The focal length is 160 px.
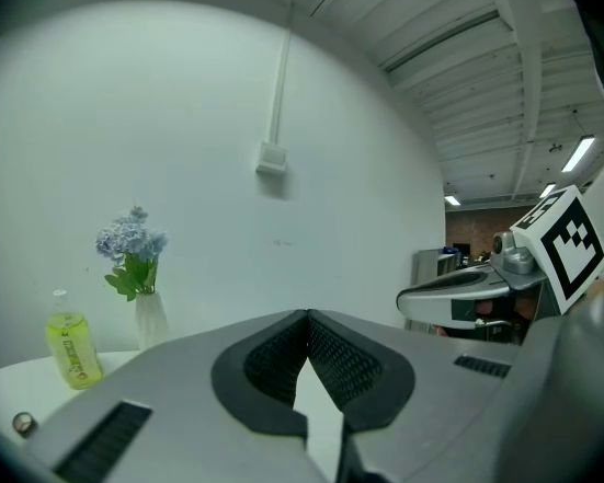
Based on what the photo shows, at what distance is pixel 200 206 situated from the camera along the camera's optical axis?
1.359 ft

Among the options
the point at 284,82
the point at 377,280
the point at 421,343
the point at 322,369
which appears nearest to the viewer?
the point at 421,343

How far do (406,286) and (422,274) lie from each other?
136 millimetres

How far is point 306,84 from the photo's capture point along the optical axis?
1.835 ft

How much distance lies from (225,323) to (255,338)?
1.601ft

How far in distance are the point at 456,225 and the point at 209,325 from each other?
19.958ft

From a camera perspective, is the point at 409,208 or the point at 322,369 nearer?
the point at 322,369

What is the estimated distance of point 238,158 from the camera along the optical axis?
45.7cm

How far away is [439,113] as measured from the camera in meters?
1.268

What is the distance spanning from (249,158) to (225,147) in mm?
82

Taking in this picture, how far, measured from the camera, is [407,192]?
3.227ft

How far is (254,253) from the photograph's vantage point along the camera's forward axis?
1.648ft

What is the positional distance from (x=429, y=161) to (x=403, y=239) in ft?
3.331

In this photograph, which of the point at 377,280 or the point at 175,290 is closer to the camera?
the point at 175,290

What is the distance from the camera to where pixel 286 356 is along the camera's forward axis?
0.083 metres

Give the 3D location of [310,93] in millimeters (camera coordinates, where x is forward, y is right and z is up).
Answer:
(574, 37, 655)

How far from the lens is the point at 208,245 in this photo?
432 mm

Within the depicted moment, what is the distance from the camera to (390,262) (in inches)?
34.64

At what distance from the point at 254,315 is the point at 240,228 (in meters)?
0.283

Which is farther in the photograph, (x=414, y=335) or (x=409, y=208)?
(x=409, y=208)

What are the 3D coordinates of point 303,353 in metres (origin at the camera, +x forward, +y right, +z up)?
(0.100, 0.001, -0.075)

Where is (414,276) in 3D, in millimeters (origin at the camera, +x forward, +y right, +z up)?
(1062, 818, -267)

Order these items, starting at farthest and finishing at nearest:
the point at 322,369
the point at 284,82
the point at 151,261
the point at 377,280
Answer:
the point at 377,280 → the point at 284,82 → the point at 151,261 → the point at 322,369
